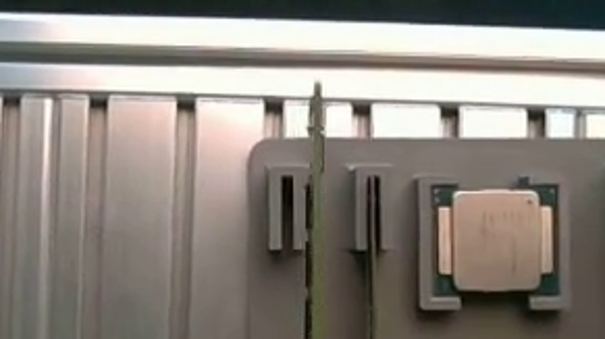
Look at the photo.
A grasp on the square silver processor @ (x=495, y=223) requires a jaw opening of about 4 cm.
From where the picture was taken, the square silver processor @ (x=495, y=223) is about 35 cm away.
